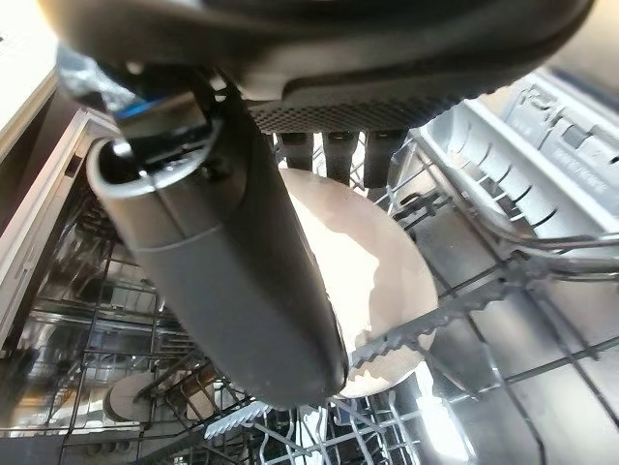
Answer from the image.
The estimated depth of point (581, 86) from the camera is 0.188 meters.
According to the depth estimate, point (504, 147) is 0.212 meters from the camera.
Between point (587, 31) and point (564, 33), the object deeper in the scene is point (587, 31).
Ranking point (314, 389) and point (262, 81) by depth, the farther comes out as point (314, 389).
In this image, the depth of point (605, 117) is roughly 0.177 meters.
